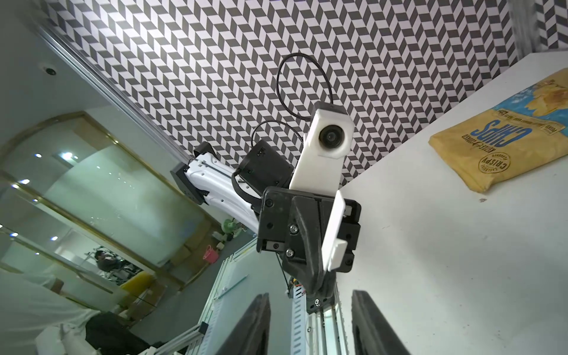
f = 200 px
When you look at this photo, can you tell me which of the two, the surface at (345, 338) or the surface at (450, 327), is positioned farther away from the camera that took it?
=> surface at (345, 338)
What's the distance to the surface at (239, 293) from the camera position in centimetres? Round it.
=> 62
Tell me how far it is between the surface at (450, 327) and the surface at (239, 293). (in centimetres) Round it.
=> 54
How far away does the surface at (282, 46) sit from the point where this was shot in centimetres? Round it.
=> 52
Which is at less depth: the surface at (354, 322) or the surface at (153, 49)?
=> surface at (354, 322)
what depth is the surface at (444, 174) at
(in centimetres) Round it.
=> 44
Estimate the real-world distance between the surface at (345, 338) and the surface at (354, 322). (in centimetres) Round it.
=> 32
